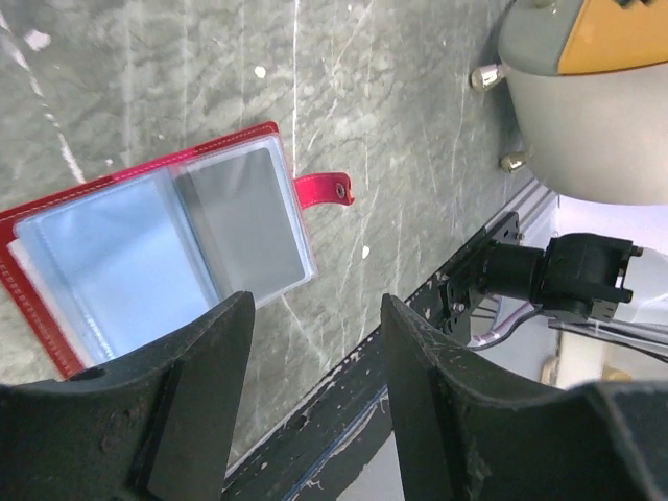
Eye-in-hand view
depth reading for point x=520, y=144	55.0 centimetres
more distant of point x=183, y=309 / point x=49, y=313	Point x=183, y=309
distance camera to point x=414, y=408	9.2 centimetres
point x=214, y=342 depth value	10.4 centimetres
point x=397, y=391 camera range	11.5 centimetres
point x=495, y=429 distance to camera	4.7 centimetres
